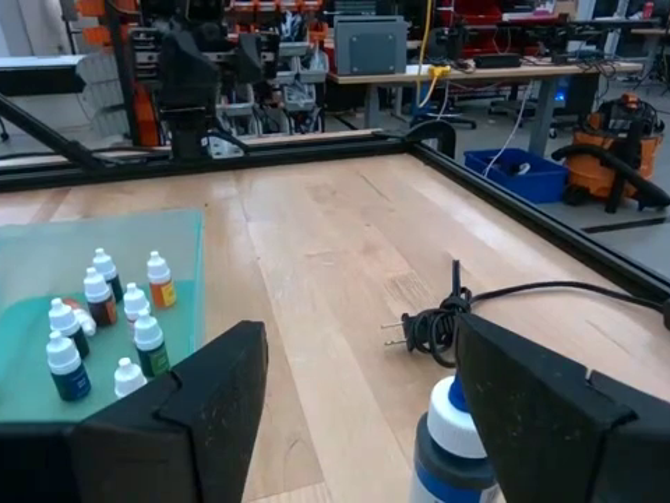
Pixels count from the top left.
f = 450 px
What depth would a depth sensor at the camera report for point [560, 136]?
Answer: 3.31 m.
What depth would a depth sensor at the camera report for point [500, 63]?
Answer: 2.54 m.
What depth would a depth sensor at the camera report for point [486, 159]?
Answer: 2.75 m.
What depth would a depth sensor at the camera report for point [486, 429]?
Answer: 0.09 m.
What depth would a depth sensor at the camera report for point [550, 344]?
Answer: 0.33 m.
